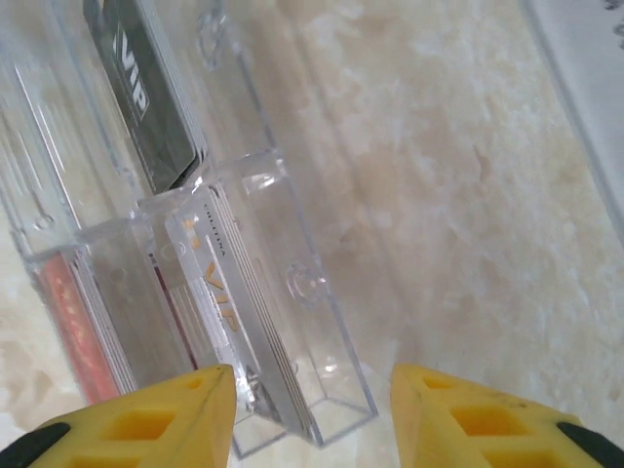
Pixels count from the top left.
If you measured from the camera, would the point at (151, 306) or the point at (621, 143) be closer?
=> The point at (151, 306)
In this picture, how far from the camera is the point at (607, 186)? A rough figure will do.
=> 343 mm
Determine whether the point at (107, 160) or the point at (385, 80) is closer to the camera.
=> The point at (107, 160)
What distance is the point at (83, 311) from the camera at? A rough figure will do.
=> 145 mm
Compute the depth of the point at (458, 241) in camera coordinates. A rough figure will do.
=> 276 mm
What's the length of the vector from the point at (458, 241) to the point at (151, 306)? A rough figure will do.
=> 207 mm
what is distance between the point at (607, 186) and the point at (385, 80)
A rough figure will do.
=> 237 mm
